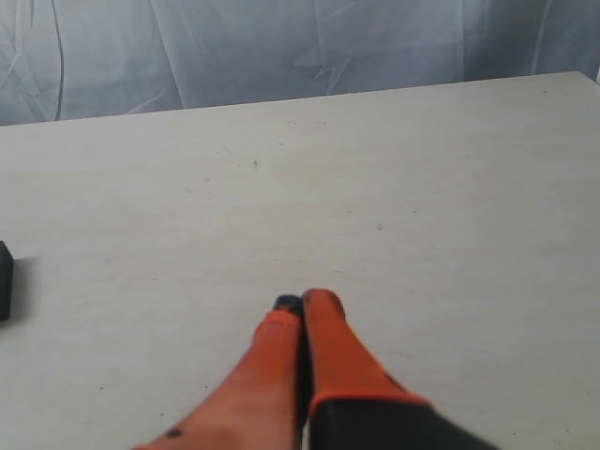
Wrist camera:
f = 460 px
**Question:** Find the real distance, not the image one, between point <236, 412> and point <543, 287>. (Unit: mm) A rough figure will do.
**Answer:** I'd say 322 mm.

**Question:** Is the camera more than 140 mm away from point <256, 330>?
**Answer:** Yes

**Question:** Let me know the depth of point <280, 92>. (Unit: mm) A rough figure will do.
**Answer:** About 777 mm from the camera.

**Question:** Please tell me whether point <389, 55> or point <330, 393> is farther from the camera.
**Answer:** Point <389, 55> is deeper.

